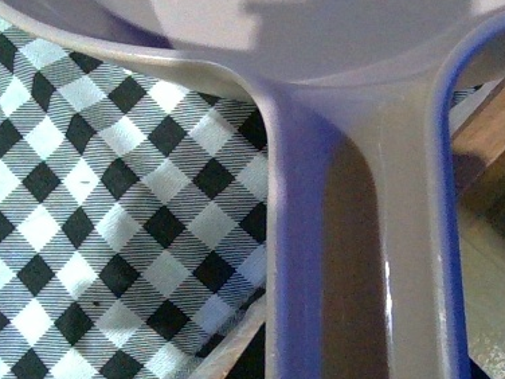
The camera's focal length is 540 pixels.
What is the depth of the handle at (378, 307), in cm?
7.6
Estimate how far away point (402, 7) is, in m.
0.159
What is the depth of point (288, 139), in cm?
8.9
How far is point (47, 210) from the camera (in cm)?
16.6
